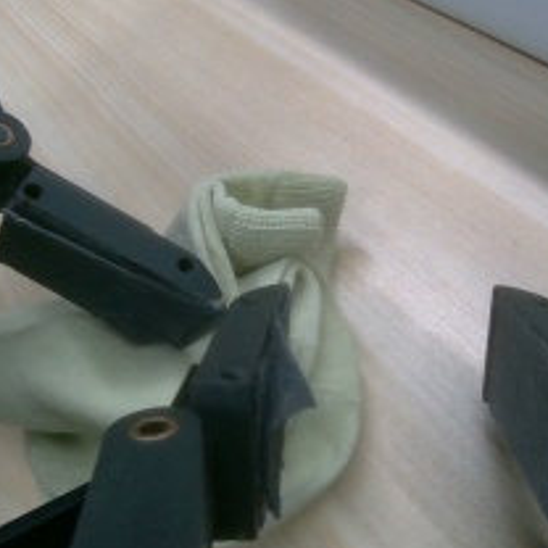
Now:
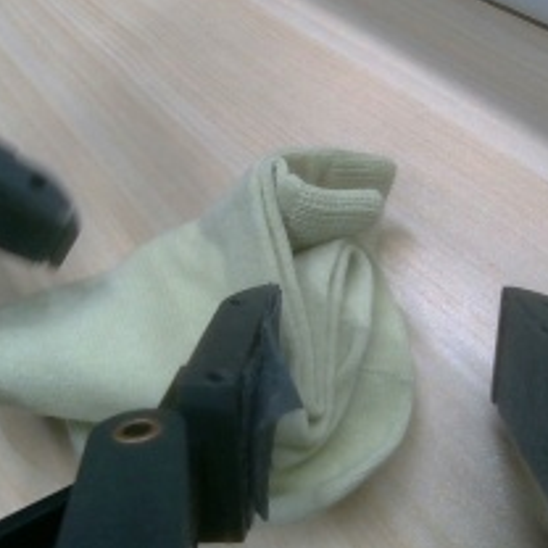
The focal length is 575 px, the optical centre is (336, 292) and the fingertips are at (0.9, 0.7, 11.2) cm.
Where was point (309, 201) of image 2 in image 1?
[246, 222]
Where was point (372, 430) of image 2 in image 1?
[322, 449]
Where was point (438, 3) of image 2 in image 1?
[402, 20]
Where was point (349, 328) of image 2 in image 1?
[297, 346]
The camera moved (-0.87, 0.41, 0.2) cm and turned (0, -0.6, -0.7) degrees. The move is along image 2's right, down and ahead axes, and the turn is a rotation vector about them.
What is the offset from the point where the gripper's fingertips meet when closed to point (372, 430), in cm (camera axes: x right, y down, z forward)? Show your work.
Match in image 1: (322, 449)
Lens distortion: small
With the camera's turn undone = (322, 449) rotated by (0, 0.6, 0.7) degrees = (326, 449)
Disparity in x = 326 - 372 = -46 px
Pixels from centre = 326 - 336 = -10 px
Depth = (focal length * move right - pixels from centre * move ahead) / disparity = (575 * (-0.87) - (-10) * 0.2) / (-46) = (-500.25 - (-2)) / (-46) = -498.25 / (-46) = 10.8 cm
Right of the camera = (x - centre x) * depth / focal length = (372 - 336) * 10.8 / 575 = 0.7 cm
Down from the camera = (y - centre y) * depth / focal length = (430 - 292) * 10.8 / 575 = 2.6 cm
From the fingertips = (right, down, depth) - fingertips = (0.7, 2.6, 10.8) - (0.9, 0.7, 11.2) = (-0.2, 1.9, -0.4) cm
If I closed now, would that point be between the fingertips? maybe
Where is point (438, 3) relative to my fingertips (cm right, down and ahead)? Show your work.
Match in image 1: (402, 20)
Lens distortion: small
With the camera's turn undone = (402, 20) rotated by (0, 0.6, 0.7) degrees = (411, 21)
Disparity in x = 411 - 438 = -27 px
Pixels from centre = 411 - 336 = 75 px
Depth = (focal length * move right - pixels from centre * move ahead) / disparity = (575 * (-0.87) - 75 * 0.2) / (-27) = (-500.25 - 15) / (-27) = -515.25 / (-27) = 19.1 cm
Right of the camera = (x - centre x) * depth / focal length = (438 - 336) * 19.1 / 575 = 3.4 cm
Down from the camera = (y - centre y) * depth / focal length = (3 - 292) * 19.1 / 575 = -9.6 cm
From the fingertips = (right, down, depth) - fingertips = (3.4, -9.6, 19.1) - (0.9, 0.7, 11.2) = (2.5, -10.3, 7.9) cm
If I closed now, would that point be between the fingertips? no
